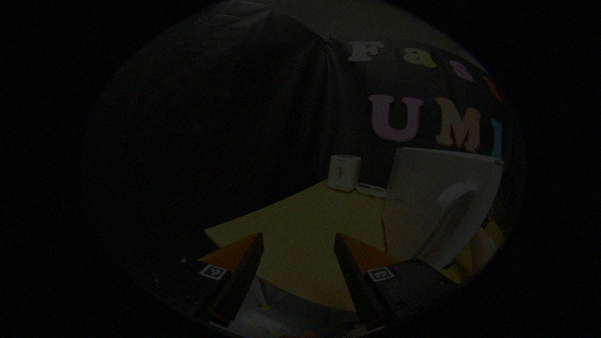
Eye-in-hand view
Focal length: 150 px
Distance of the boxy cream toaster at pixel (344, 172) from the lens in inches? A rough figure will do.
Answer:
23 inches or so.
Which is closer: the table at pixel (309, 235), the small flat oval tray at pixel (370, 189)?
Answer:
The table, it seems.
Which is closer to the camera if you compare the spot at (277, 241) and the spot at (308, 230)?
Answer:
I'd say the spot at (277, 241).
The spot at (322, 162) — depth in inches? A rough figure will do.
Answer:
Estimated at 34 inches.
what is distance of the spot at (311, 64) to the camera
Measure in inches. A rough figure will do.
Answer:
It's roughly 27 inches from the lens.
